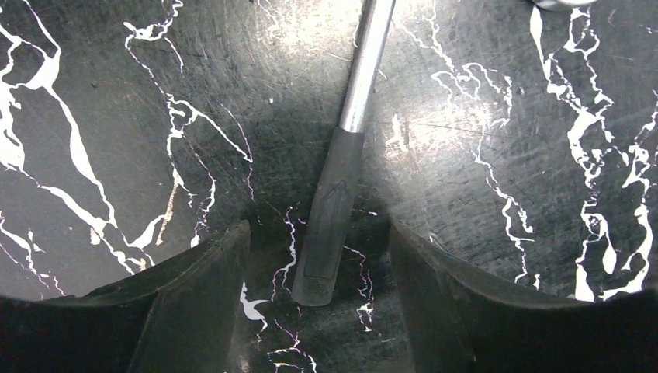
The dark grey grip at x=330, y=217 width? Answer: 0.6 in
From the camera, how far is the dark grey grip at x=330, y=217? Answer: 5.4 in
